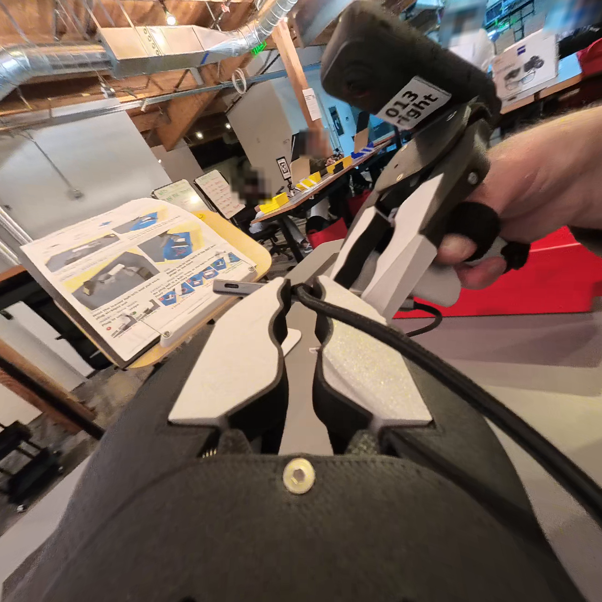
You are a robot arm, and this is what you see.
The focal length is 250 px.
The surface at (161,315) is at a depth of 0.43 m.
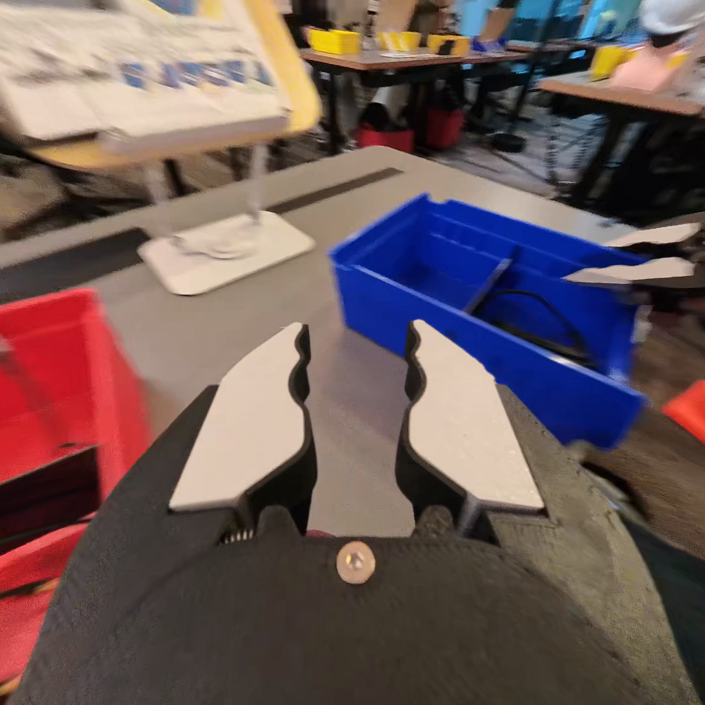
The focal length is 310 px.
The surface at (50,166) is at a depth of 1.48 m.
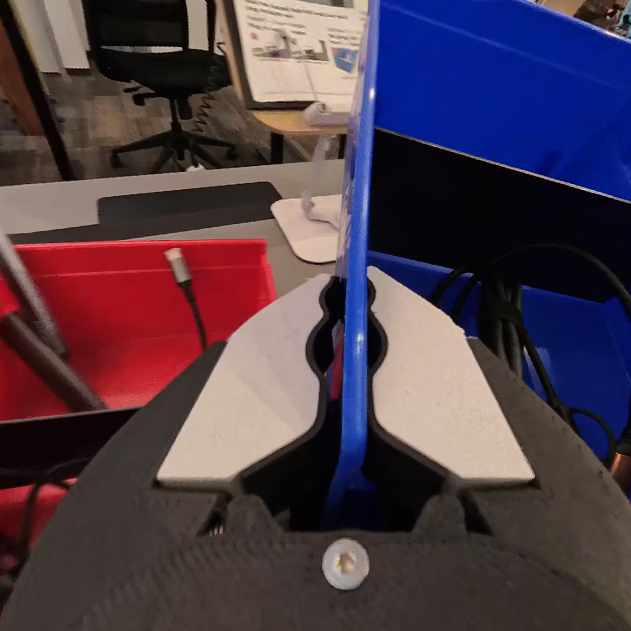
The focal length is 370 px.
The surface at (580,132) is at a depth of 0.26 m.
